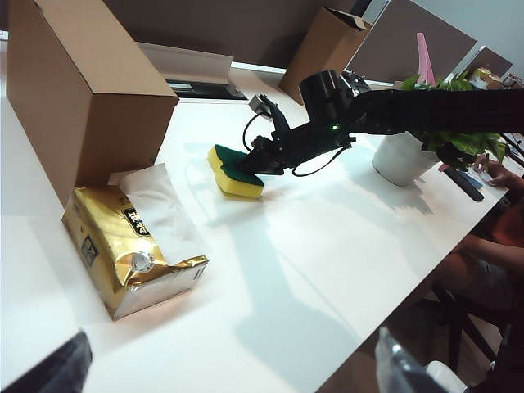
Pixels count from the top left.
Query: As the frame is displayed, does the box at <93, 106> sit down or up from the tissue pack?
(A) down
(B) up
Result: B
Query: Would the fingertips undershoot the box at <93, 106> if the gripper advanced 0.6 m?
(A) No
(B) Yes
Result: A
Query: Tell me: which way should the gripper move sideways to avoid the tissue pack, left or right?
(A) right
(B) left
Result: A
Query: Is the box at <93, 106> to the left of the fingers?
(A) Yes
(B) No
Result: A
